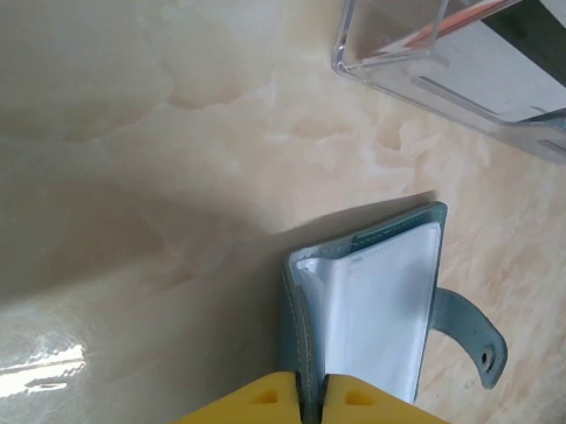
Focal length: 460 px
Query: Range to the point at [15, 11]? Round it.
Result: About 8 centimeters from the camera.
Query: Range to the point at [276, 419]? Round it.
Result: About 7 centimeters from the camera.
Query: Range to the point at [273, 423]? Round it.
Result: About 7 centimeters from the camera.
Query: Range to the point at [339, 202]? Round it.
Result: About 15 centimeters from the camera.
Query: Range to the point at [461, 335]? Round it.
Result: About 19 centimeters from the camera.
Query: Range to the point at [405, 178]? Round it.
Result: About 17 centimeters from the camera.
